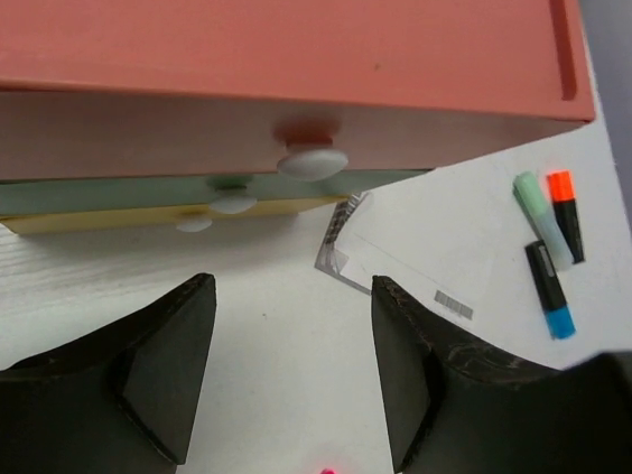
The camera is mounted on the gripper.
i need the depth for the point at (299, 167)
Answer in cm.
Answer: 12.8 cm
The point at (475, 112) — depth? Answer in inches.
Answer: 4.7 in
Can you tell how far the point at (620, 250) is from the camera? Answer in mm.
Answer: 557 mm
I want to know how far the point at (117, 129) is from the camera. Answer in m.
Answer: 0.094 m
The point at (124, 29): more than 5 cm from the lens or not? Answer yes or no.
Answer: yes
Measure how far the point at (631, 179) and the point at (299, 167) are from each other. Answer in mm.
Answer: 648 mm
